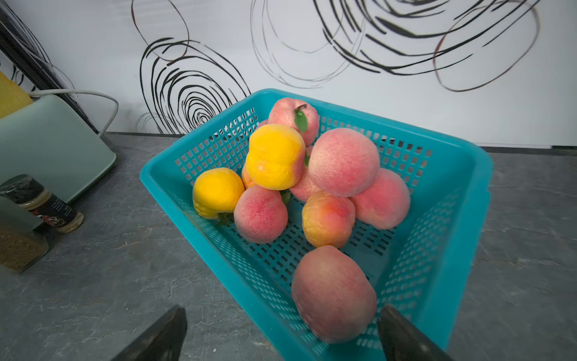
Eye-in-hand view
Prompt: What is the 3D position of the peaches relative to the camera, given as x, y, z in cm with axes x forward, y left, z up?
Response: (19.7, -6.0, 1.5)

